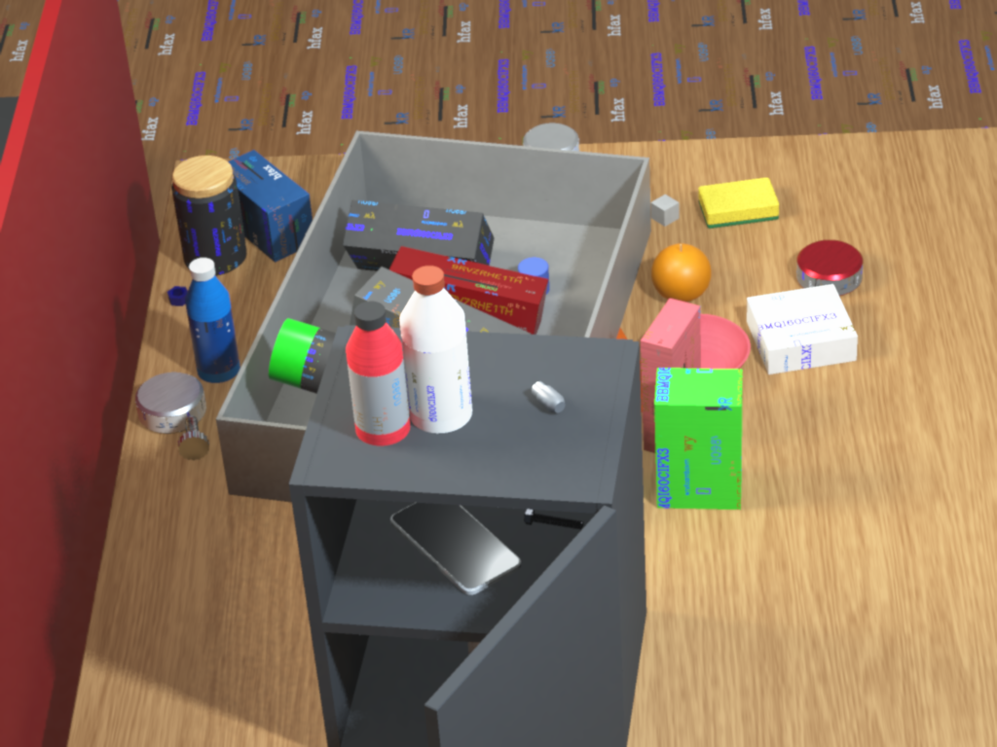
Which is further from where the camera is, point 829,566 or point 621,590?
point 829,566

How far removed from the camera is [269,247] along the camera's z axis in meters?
3.444

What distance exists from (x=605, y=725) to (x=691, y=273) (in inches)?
33.07

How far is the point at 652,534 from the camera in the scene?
3.007 metres

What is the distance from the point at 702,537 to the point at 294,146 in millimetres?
2324

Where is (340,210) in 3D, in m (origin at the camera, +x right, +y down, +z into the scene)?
(-0.209, -0.216, 3.413)

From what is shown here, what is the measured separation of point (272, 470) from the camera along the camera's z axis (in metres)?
3.057

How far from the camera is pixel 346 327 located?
8.869 feet

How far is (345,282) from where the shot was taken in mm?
3405

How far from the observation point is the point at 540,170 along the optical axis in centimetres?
343.0

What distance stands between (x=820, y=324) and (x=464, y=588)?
77.0 cm

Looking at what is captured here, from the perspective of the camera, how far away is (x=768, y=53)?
17.379ft

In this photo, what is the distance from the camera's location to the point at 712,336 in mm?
3255

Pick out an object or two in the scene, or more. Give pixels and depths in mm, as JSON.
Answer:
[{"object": "box", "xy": [271, 206], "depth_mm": 3408}]

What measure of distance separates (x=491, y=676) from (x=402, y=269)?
994 mm

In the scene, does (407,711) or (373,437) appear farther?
(407,711)

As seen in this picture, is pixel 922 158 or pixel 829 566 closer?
pixel 829 566

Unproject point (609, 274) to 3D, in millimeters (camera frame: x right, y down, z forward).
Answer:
(137, -122, 3194)
